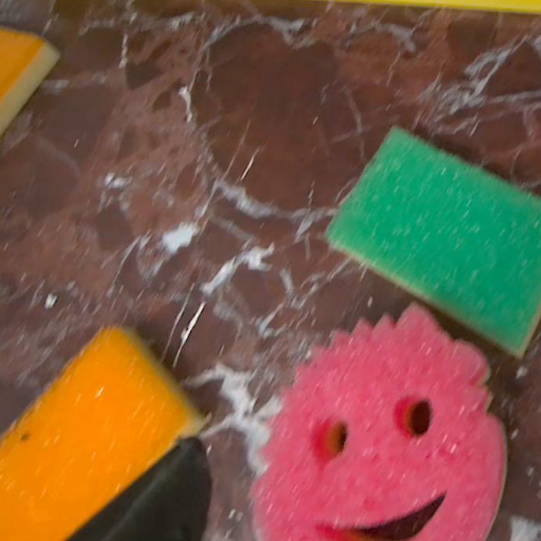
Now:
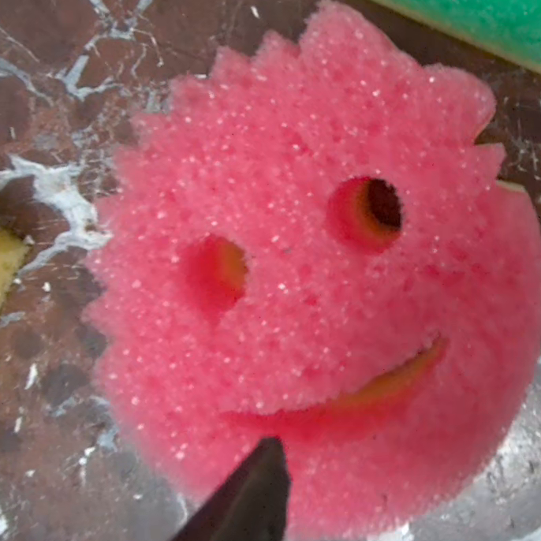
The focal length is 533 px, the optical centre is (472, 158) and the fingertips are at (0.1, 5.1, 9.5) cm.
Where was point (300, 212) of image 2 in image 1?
[381, 408]
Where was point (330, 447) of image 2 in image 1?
out of view
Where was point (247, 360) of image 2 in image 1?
[335, 490]
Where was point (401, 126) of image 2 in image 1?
[438, 369]
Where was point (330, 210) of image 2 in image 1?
[395, 410]
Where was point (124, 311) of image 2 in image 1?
[277, 451]
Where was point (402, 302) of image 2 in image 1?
[423, 467]
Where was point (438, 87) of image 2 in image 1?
[458, 351]
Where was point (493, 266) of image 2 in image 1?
[473, 453]
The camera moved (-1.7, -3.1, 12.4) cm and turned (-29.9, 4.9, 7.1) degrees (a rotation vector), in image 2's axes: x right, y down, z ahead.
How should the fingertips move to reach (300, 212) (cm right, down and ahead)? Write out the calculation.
Match in image 1: (381, 408)
Lens distortion: small, but non-square pixels can throw off triangulation
Depth by eye: about 11.5 cm
Right of the camera = (x - centre x) * depth / focal length = (300 - 472) * 11.5 / 533 = -3.7 cm
Down from the camera = (y - centre y) * depth / focal length = (212 - 158) * 11.5 / 533 = 1.2 cm
Offset = (right, down, depth) - fingertips = (-3.7, 1.2, 11.5) - (0.1, 5.1, 9.5) = (-3.8, -3.9, 2.0) cm
Between the fingers? no
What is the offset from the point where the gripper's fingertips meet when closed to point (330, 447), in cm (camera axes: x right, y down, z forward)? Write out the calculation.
Match in image 1: out of view, so can't triangulate
Depth by eye: about 11.6 cm
Right of the camera: about -3.1 cm
Down from the camera: about 5.9 cm
Offset = (right, down, depth) - fingertips = (-3.1, 5.9, 11.6) - (0.1, 5.1, 9.5) = (-3.2, 0.8, 2.1) cm
Between the fingers? maybe
